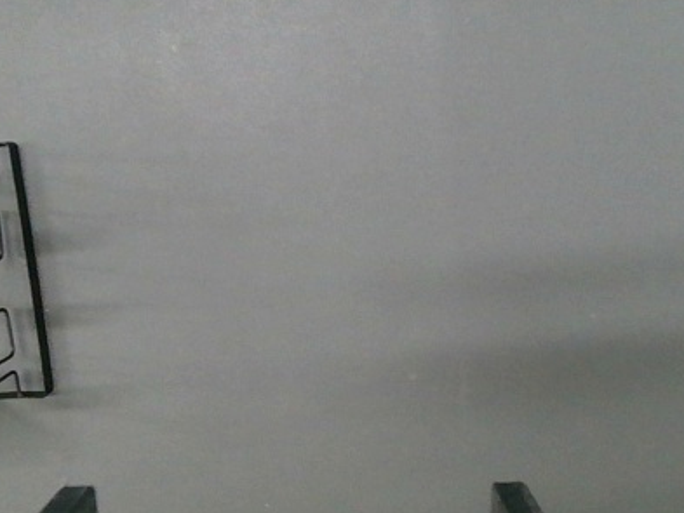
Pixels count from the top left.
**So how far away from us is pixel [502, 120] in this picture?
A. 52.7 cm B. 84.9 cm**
A.

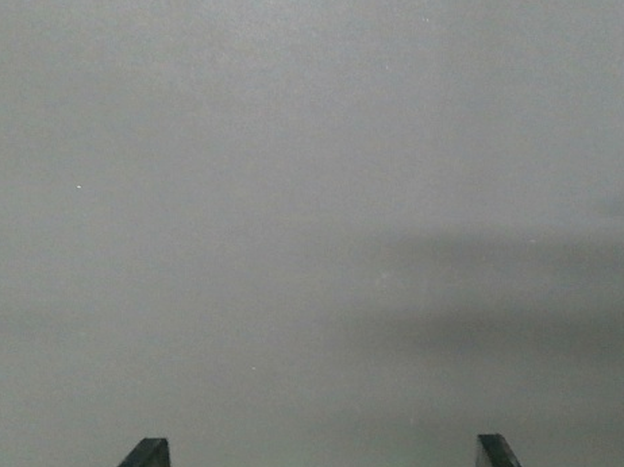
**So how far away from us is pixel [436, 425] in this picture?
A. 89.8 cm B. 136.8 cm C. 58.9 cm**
C.

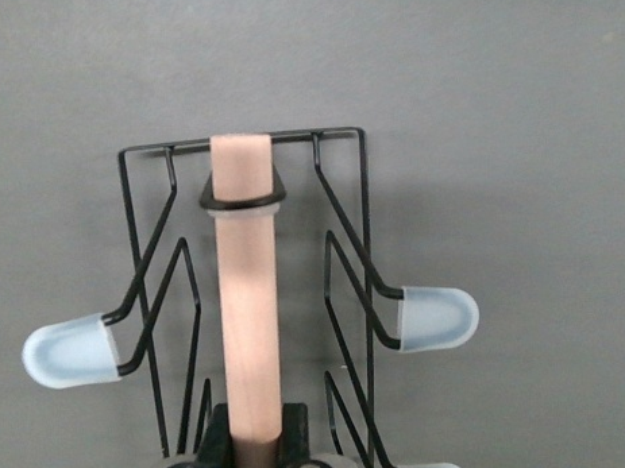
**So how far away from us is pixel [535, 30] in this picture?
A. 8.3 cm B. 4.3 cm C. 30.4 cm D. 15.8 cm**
C.

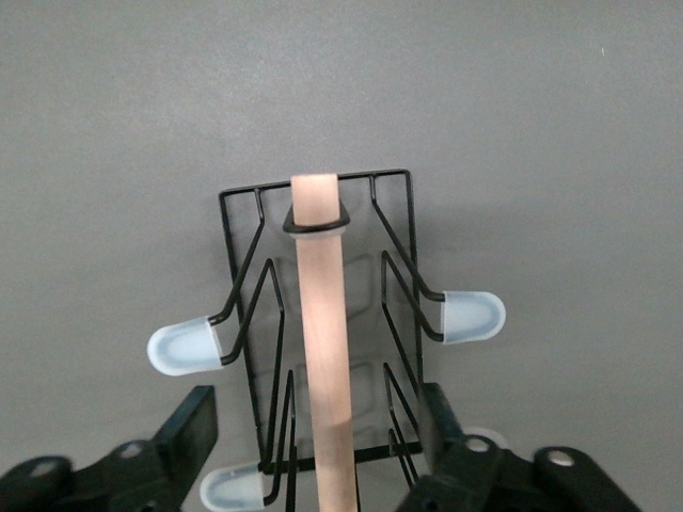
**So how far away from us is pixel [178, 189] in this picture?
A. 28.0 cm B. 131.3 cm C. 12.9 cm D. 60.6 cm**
A.

